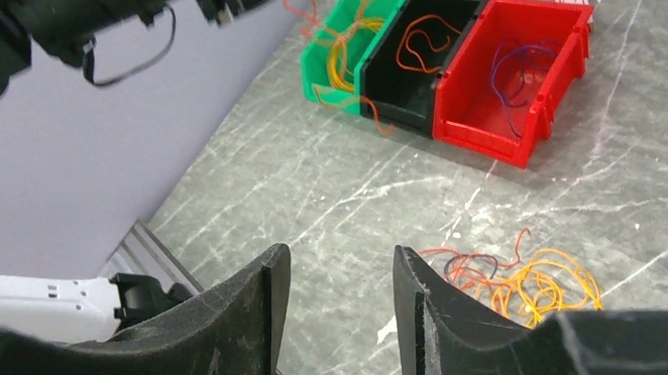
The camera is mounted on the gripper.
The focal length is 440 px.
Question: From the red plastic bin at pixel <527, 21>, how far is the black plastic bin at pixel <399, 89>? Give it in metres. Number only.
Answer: 0.186

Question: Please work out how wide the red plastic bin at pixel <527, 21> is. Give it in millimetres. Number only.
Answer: 132

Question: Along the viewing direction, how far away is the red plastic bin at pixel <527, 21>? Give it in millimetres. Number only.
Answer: 516

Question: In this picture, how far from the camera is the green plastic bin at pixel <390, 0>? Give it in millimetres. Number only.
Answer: 632

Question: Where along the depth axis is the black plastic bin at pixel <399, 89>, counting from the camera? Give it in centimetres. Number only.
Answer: 62.3

